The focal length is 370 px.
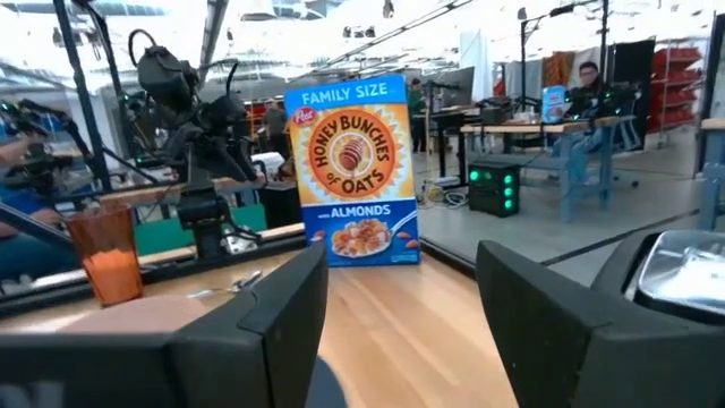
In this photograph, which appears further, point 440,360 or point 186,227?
point 186,227

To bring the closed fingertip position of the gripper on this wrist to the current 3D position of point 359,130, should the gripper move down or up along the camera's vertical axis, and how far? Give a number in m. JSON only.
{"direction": "up", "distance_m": 0.133}

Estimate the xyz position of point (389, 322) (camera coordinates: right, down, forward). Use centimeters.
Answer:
(3.5, 15.3, 46.4)

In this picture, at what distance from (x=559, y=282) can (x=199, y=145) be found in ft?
2.012

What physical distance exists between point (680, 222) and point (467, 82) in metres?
2.317

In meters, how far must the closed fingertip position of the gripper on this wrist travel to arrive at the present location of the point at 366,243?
0.524

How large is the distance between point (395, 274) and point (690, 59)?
6871 millimetres

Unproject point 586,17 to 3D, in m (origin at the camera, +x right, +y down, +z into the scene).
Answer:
(2.629, -2.159, 4.248)

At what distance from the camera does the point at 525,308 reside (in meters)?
0.078

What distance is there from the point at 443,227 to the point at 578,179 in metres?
1.335

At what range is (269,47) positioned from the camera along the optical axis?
4824 millimetres

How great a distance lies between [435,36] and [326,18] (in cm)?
153.1

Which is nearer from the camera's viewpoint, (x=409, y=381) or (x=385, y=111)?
(x=409, y=381)

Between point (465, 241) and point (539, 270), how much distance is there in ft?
9.903

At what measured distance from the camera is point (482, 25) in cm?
482.4

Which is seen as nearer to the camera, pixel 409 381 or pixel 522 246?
pixel 409 381

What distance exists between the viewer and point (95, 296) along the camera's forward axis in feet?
2.078

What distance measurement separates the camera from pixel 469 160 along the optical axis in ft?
12.619

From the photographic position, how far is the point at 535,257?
2560 millimetres

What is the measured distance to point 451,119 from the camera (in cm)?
413.4

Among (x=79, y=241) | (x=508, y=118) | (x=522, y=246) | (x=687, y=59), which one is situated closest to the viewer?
(x=79, y=241)

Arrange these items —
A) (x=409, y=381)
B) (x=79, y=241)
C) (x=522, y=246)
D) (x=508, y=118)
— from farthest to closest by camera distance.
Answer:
(x=508, y=118) → (x=522, y=246) → (x=79, y=241) → (x=409, y=381)

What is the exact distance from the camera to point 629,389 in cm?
5.2

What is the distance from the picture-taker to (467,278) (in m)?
0.560

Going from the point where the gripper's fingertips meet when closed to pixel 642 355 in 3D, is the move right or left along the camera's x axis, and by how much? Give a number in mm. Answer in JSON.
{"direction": "right", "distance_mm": 29}

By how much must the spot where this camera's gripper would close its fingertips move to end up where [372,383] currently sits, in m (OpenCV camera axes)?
(0.000, 0.161, 0.252)

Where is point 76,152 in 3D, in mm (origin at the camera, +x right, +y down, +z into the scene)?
(-1633, -283, 2075)
